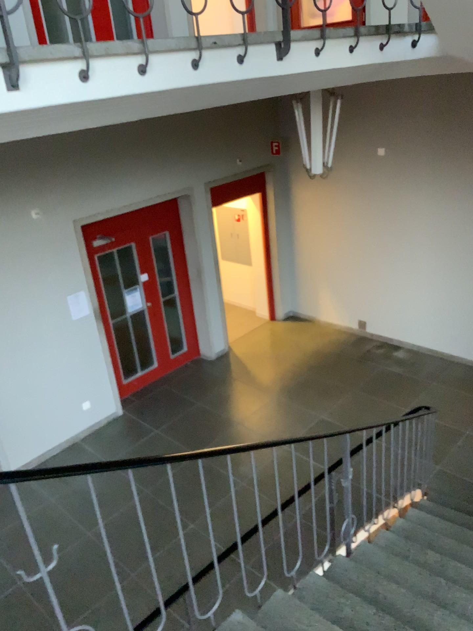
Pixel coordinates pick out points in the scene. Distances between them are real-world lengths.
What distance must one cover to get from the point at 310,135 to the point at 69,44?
3.14m

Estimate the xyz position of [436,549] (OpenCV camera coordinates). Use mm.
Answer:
(1332, 1599, 3506)

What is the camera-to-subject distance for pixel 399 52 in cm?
324

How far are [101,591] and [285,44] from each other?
4.02 m

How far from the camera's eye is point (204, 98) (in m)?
2.69

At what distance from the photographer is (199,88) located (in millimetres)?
2508

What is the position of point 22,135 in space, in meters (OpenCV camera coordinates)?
(-0.89, -0.72, 2.19)

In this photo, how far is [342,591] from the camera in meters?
2.81

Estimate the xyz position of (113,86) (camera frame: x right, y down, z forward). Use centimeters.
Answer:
(-50, -92, 218)

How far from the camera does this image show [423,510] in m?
4.16

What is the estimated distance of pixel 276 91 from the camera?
119 inches

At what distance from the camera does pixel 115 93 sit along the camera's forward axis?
219 centimetres

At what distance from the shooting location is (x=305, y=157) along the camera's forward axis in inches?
194

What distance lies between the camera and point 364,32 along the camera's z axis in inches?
123
